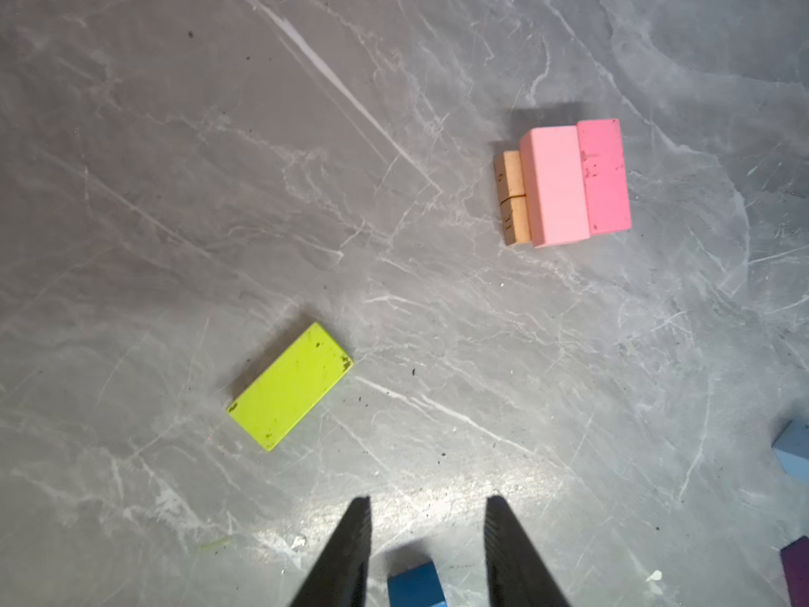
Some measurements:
from the camera's view, the paler pink bar at (549,147) is, relative to the lime-green bar at (297,380), on the right.
The paler pink bar at (549,147) is the target; the vertical direction the lime-green bar at (297,380) needs to travel in the image is up.
